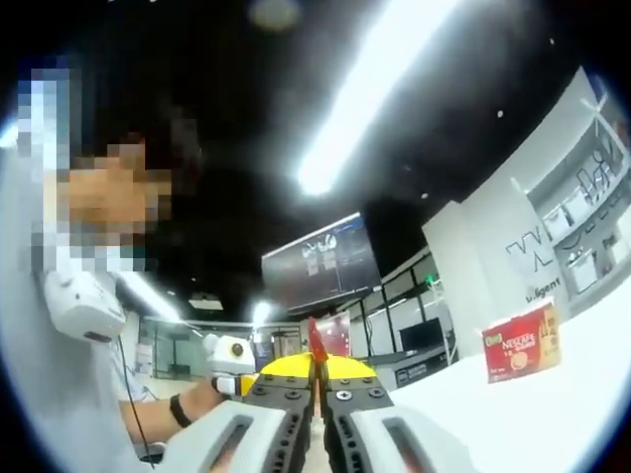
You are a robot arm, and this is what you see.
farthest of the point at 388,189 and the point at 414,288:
The point at 414,288.
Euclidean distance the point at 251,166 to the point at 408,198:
6 ft.
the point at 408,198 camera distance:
8 ft.
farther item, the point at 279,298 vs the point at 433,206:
The point at 433,206.
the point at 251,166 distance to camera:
7 ft.
